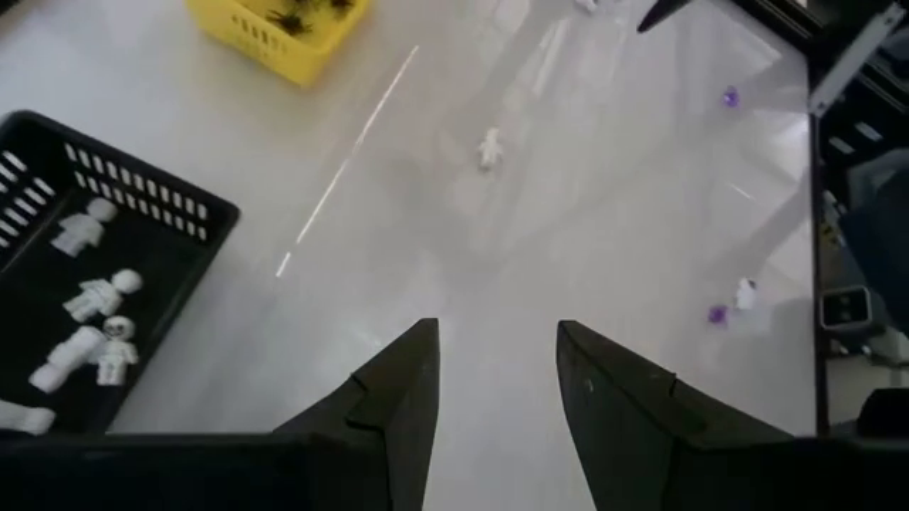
<question>Pick the black spider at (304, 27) as your reference: is the black basket at (61, 169) to the left or to the right in the frame?</question>
<answer>Left.</answer>
<question>Should the small white trinket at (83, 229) be moved right or left so that it lands in the horizontal middle of the photo?</question>
<answer>Right.</answer>
<question>Which way sideways should the yellow basket at (294, 56) move so that it sits halfway across the photo horizontally?</question>
<answer>Right.</answer>
<question>Which way, up or down in the image, would the black spider have to slide to end up at the black basket at (61, 169)?</question>
<answer>Down.</answer>
